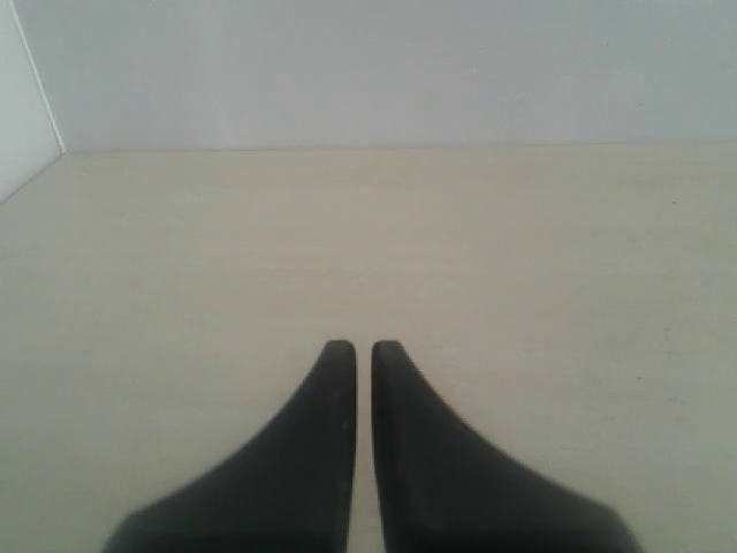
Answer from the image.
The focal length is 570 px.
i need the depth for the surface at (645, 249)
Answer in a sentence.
The surface at (645, 249) appears at a camera distance of 17.9in.
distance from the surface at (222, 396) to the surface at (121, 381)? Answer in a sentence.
The distance of the surface at (222, 396) from the surface at (121, 381) is about 2.7in.
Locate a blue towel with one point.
I can't spot any blue towel.
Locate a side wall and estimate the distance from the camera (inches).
(23, 104), 23.3in
